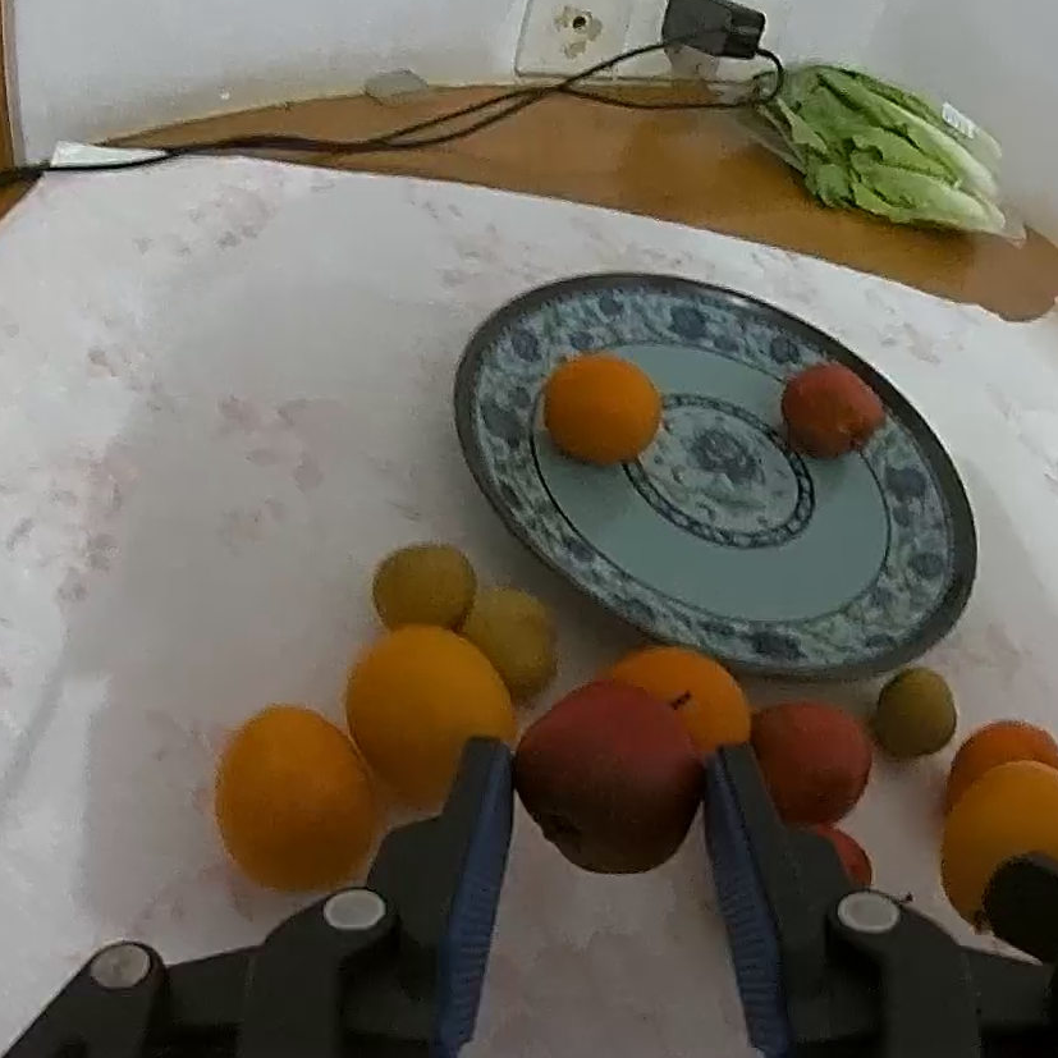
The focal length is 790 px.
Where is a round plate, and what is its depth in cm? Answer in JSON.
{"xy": [757, 555], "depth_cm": 23.1}
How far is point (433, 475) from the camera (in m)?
0.223
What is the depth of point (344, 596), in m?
0.191
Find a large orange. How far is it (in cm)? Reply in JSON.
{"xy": [424, 688], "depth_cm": 15.0}
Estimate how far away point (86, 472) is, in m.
0.190
